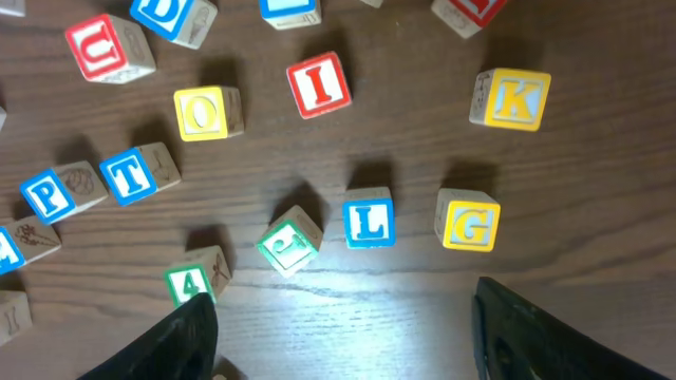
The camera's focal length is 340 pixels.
**What is the remaining forward travel for the fingers to reach the yellow-framed cube seen at <468, 210>? Report lengths in centimeters.**
11 cm from the fingertips.

**What is the remaining forward travel for the fingers to reach the yellow cube seen at <510, 90>? Report lengths in centimeters.**
12 cm from the fingertips.

**What is the remaining forward travel for the fingers to reach the red-faced cube seen at <318, 82>? Report lengths in centimeters.**
13 cm from the fingertips.

**Need to know: does aligning with the yellow-framed cube seen at <468, 210> require a leftward move of the jaws? True or false?**
False

**Relative to the gripper, how far over to the left or right is the yellow cube seen at <510, 90>? Report lengths in centimeters.**
9 cm to the right, more or less.

**Relative to my fingertips, how far to the side is the red-faced cube seen at <318, 82>? Report lengths in centimeters.**
1 cm to the left, roughly.

